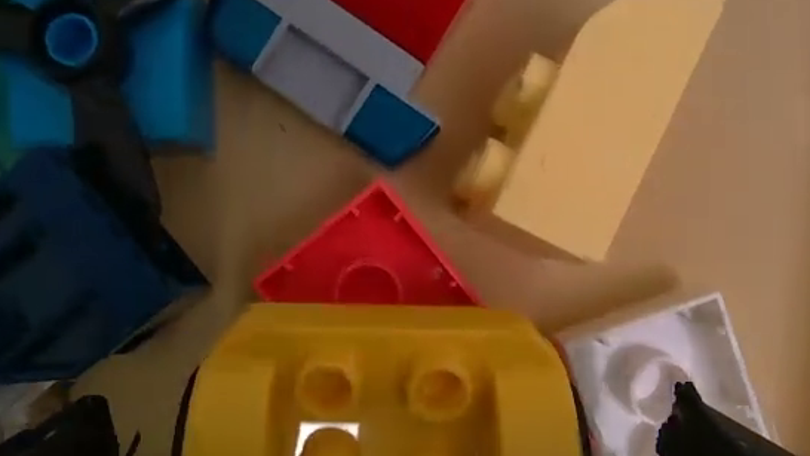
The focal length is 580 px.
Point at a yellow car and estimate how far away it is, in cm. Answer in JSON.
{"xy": [377, 357], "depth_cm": 8.7}
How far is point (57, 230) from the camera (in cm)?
9.0
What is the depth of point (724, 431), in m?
0.079
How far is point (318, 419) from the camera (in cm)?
8.7
